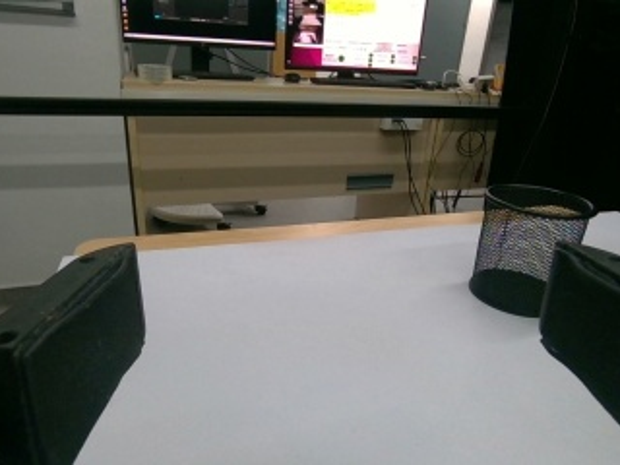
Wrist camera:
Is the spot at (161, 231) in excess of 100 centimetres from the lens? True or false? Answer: True.
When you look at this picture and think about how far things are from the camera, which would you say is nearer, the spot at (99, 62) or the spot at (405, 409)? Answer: The spot at (405, 409).
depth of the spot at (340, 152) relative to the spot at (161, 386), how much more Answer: 136.0 centimetres.
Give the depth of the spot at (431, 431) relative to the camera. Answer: 25.2 centimetres.
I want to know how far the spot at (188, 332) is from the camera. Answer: 32.5 centimetres.
